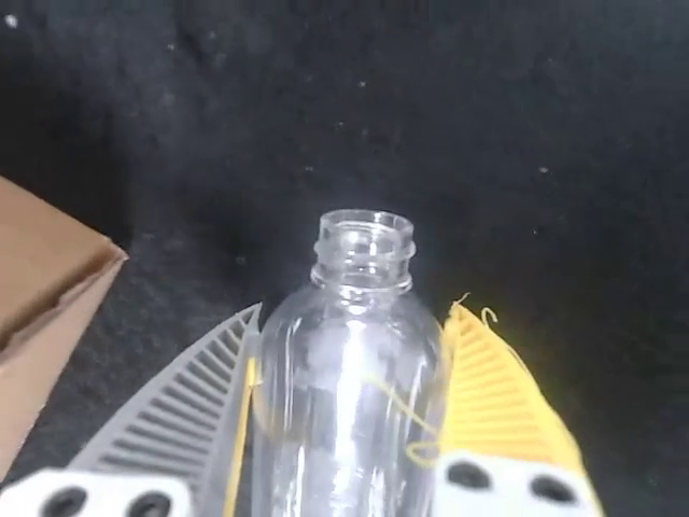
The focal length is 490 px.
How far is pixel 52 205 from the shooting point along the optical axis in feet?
0.41

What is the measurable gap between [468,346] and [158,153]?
87 mm

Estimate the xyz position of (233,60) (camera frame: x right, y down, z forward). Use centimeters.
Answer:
(-2.3, -4.4, 11.3)

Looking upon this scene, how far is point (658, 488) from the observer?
14.4 centimetres

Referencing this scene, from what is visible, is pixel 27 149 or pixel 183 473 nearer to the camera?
pixel 183 473

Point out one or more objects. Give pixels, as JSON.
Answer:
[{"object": "clear bottle", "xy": [351, 378]}]

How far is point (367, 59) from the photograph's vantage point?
0.369 feet

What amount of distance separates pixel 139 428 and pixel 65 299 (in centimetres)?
3.3

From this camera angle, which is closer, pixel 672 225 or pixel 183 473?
pixel 183 473

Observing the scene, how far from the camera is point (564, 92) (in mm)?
111

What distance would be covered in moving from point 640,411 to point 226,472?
0.11 metres

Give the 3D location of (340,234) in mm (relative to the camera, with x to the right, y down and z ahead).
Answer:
(2, -4, 111)

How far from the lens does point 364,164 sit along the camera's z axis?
119 millimetres

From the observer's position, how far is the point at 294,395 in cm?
10.7

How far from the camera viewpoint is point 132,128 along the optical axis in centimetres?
11.9

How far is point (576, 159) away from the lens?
0.12 m

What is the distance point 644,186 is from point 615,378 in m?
0.05
